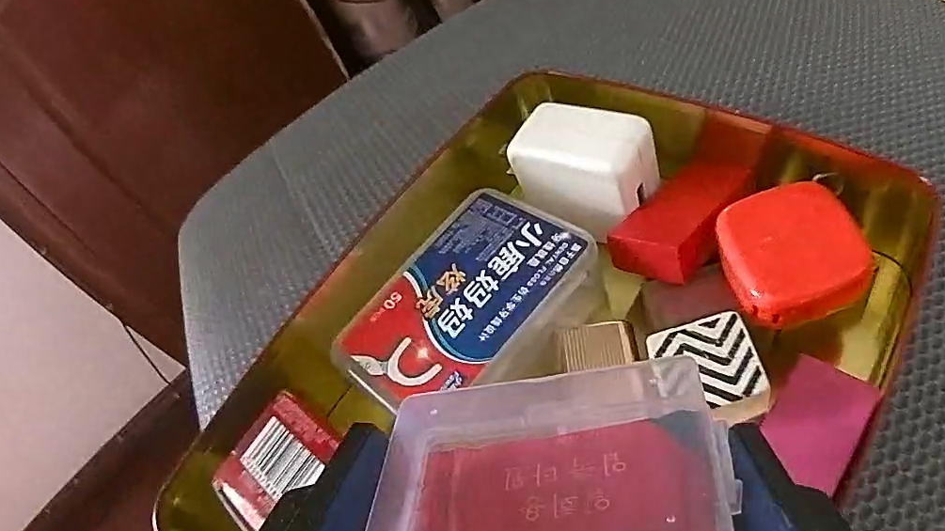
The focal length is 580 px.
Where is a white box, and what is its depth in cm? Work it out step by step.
Position in the image: (584, 166)
Edges: (521, 125), (652, 196)
Size in pixels = sqrt((652 - 521)^2 + (196 - 125)^2) = 149 px
True size: about 5.6 cm
Depth = focal length * true size / size in pixels = 580 * 5.6 / 149 = 21.8 cm
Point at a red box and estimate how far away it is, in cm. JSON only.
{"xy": [662, 239], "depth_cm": 19.3}
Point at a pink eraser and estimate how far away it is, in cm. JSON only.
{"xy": [814, 425], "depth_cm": 15.7}
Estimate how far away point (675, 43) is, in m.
0.309
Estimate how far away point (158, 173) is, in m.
0.691
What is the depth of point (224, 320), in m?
0.285
